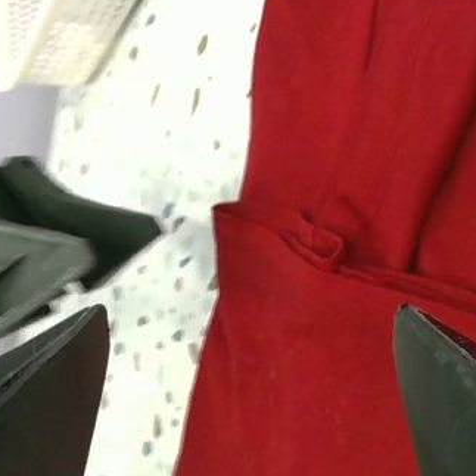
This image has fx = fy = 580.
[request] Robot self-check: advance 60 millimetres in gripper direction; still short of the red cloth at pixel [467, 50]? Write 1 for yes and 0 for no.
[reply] 1
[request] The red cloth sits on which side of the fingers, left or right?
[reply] right
